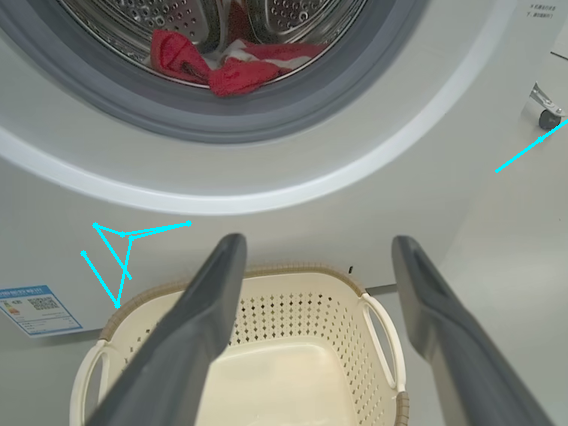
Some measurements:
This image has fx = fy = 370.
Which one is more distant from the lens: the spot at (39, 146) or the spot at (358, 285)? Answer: the spot at (358, 285)
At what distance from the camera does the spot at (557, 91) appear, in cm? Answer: 105 centimetres
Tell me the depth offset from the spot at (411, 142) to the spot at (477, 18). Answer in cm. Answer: -7 centimetres
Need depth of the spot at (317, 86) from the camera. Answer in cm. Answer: 31 centimetres
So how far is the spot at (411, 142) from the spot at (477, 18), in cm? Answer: 12 centimetres
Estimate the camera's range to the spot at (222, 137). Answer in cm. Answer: 33 centimetres
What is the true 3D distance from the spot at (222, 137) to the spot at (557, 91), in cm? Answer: 122 centimetres
